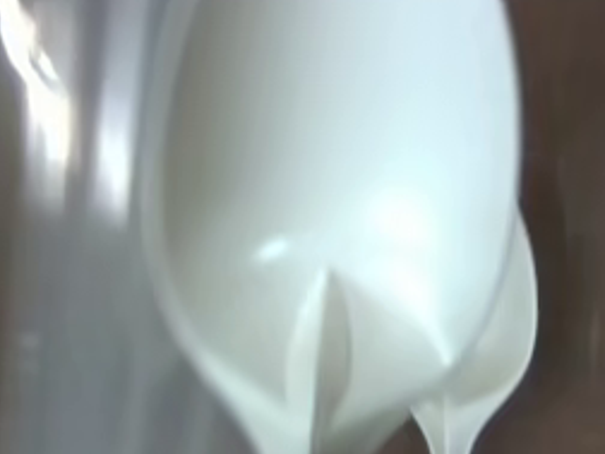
The camera is separated from point 152,135 by eight inches.
The distance from the camera to point 522,174 is seven inches.
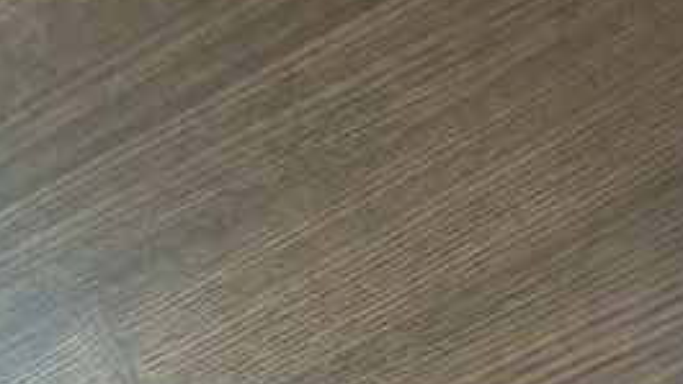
The camera is separated from point 122,344 by ten inches.
The distance from the camera to point 52,39 is eleven inches.
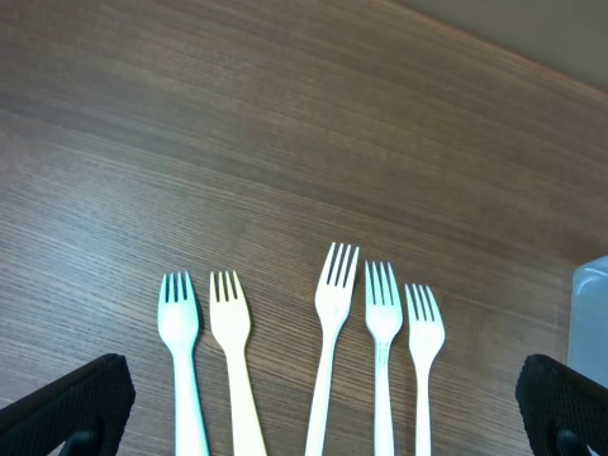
The camera is separated from point 122,72 by fourteen inches.
The distance from the camera to point 432,340 is twelve inches.
